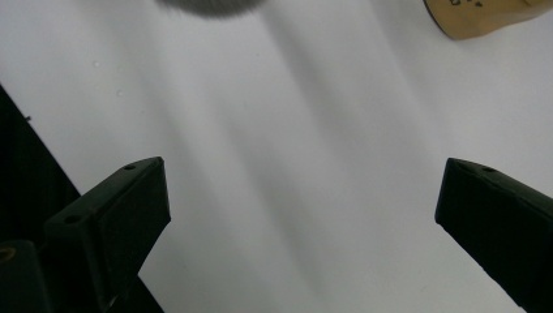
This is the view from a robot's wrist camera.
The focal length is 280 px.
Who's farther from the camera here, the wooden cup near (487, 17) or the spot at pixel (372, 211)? spot at pixel (372, 211)
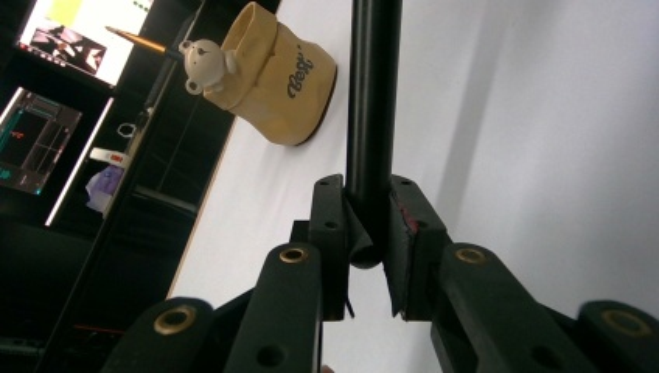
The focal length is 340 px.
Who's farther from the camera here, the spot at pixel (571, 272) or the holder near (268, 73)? holder near (268, 73)
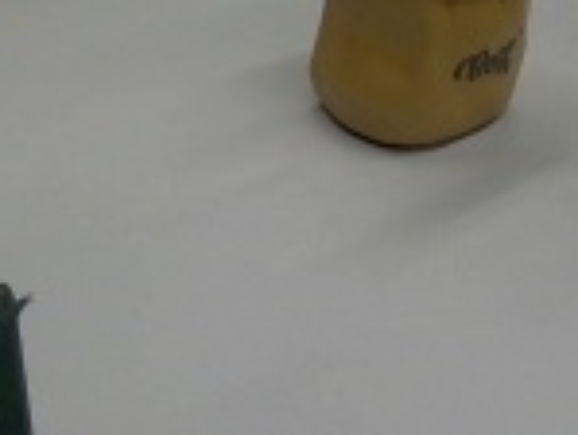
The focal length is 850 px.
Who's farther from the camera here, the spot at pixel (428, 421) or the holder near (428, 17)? holder near (428, 17)
